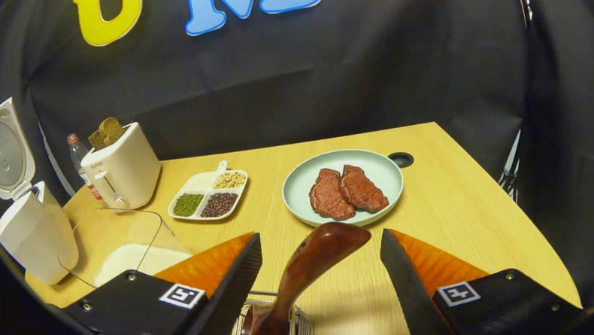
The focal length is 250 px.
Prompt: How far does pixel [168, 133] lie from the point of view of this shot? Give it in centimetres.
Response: 64.6cm

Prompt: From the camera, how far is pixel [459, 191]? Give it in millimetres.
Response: 340mm

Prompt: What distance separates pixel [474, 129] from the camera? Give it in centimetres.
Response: 52.4cm

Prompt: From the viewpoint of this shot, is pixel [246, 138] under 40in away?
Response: Yes

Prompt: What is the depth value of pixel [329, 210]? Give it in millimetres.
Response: 373mm

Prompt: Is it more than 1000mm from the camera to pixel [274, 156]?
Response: No

